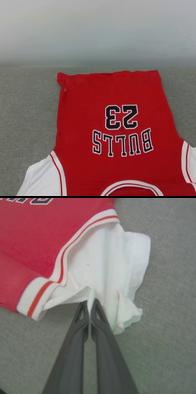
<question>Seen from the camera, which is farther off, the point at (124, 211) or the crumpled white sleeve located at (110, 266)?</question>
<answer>My answer is the point at (124, 211).</answer>
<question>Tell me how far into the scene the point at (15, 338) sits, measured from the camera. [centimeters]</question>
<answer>Estimated at 12.3 cm.</answer>
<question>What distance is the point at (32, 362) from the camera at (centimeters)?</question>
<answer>The camera is 11.7 cm from the point at (32, 362).</answer>
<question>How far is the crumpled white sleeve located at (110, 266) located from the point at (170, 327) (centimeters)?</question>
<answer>That's roughly 8.0 cm.</answer>
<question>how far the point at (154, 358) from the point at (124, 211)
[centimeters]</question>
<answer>I get 17.2 cm.</answer>
